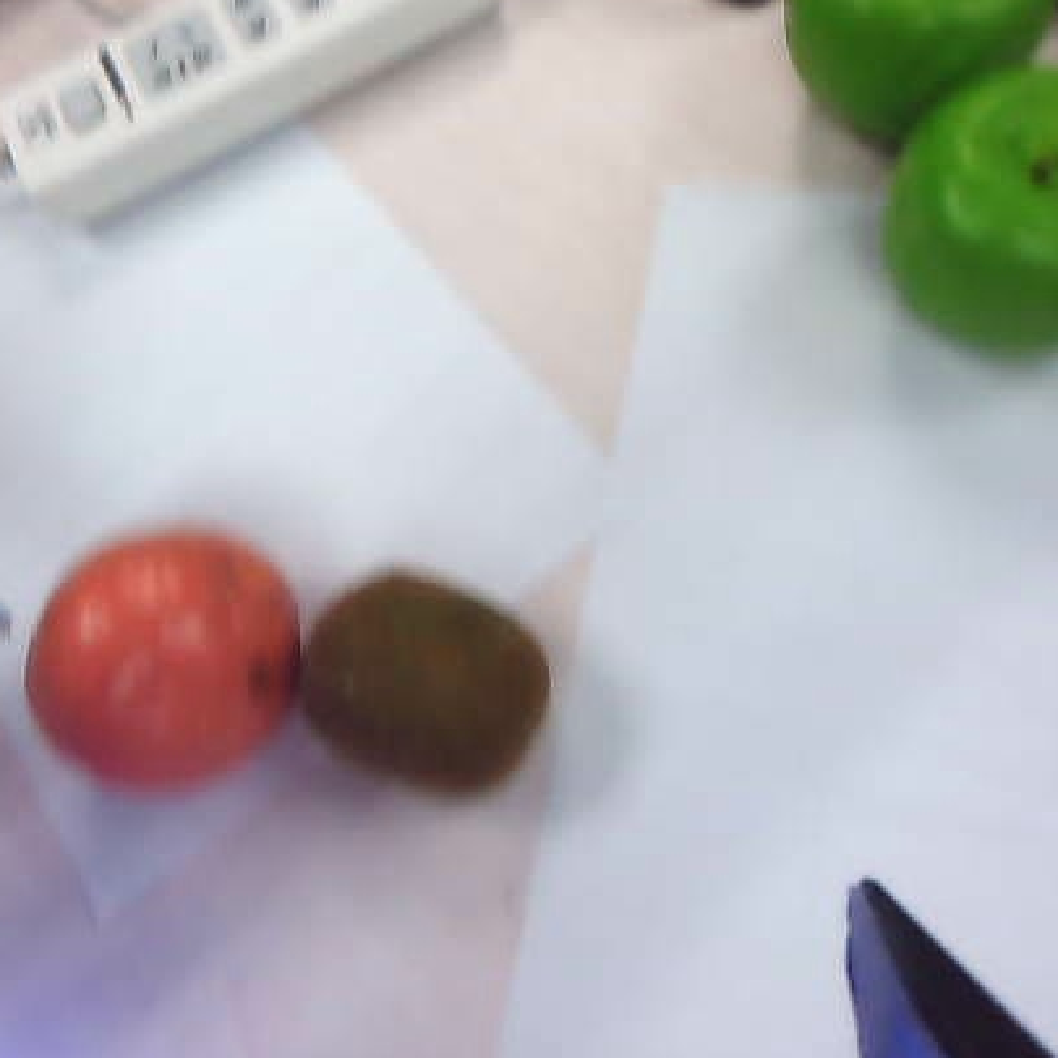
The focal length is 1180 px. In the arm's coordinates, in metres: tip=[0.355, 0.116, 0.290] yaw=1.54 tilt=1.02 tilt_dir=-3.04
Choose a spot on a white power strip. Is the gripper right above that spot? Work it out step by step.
White power strip: pixel (246, 43)
Where the gripper would land: (663, 988)
Gap right in the image: about -0.138 m
Gap up in the image: about 0.316 m
Image right, in the arm's axes = (cos(yaw), sin(yaw)) = (cos(1.54), sin(1.54)) = (0.031, 1.000)
Image up, in the arm's axes = (-sin(yaw), cos(yaw)) = (-1.000, 0.031)
Move = gap right * image right + gap up * image up = -0.138 * (0.031, 1.000) + 0.316 * (-1.000, 0.031) = (-0.320, -0.128) m
Target = tip + move = (0.355, 0.116) + (-0.320, -0.128) = (0.035, -0.012) m
Distance to move = sqrt((-0.320)^2 + (-0.128)^2) = 0.345 m
Lined up (within 0.02 m)? 0.345 >= 0.02, so no
